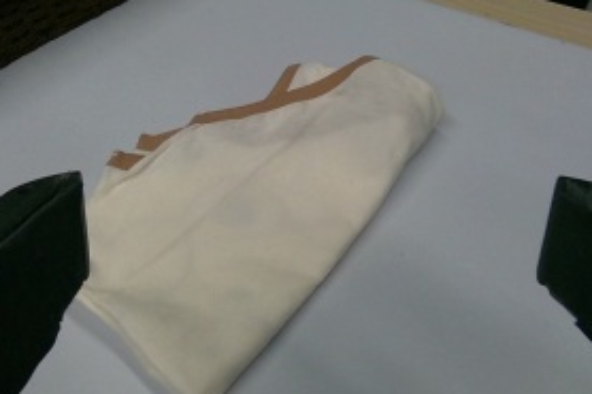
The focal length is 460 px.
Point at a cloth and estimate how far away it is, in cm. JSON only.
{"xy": [262, 205], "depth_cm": 26.7}
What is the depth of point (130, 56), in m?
0.398
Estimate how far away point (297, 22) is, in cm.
41.3
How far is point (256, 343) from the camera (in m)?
0.218
